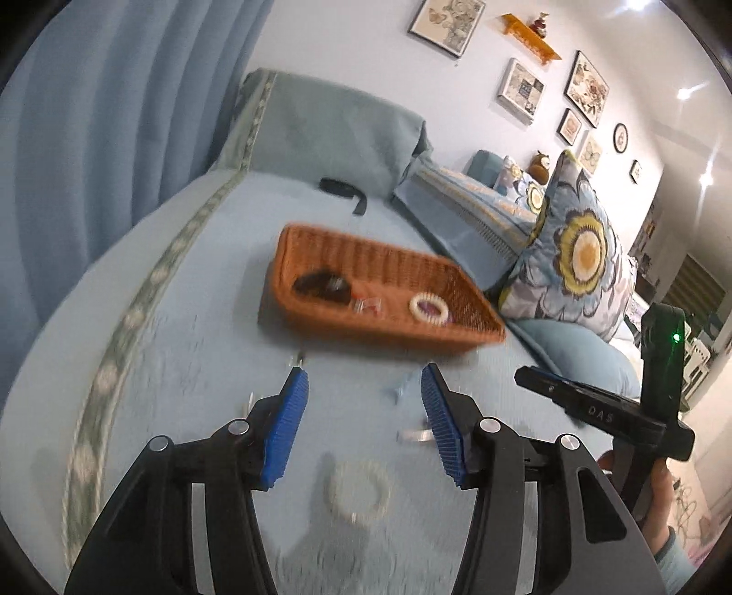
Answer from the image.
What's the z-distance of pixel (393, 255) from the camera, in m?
0.428 m
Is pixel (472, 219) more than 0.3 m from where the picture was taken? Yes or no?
yes
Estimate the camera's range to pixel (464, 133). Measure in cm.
123.8 cm
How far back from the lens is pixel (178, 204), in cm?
50.1 cm
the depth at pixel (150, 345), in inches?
8.3 in
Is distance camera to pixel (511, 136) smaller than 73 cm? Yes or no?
no
